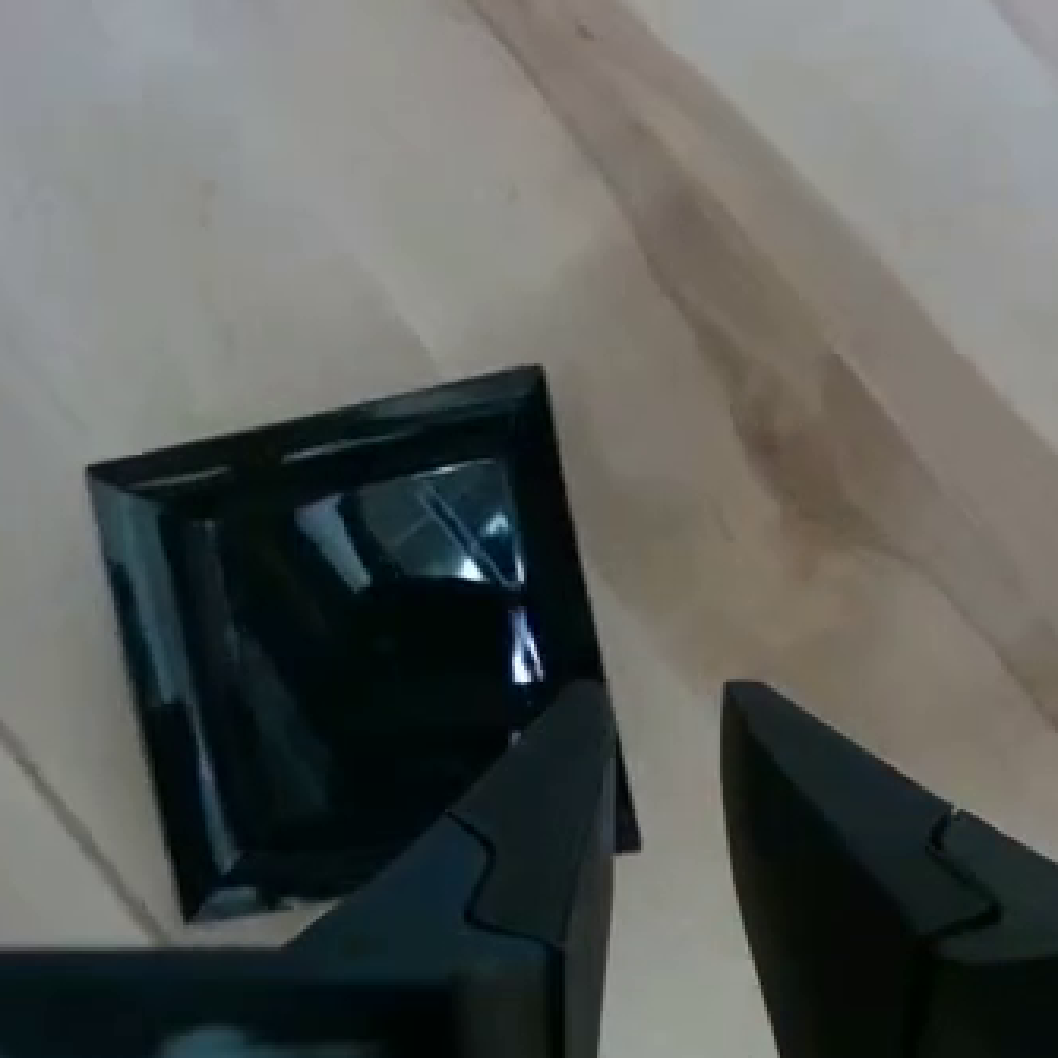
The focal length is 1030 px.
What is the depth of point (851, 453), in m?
0.14
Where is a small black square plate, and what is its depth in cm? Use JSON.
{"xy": [339, 547], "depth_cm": 13.8}
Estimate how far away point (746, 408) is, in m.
0.14
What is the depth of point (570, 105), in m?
0.14
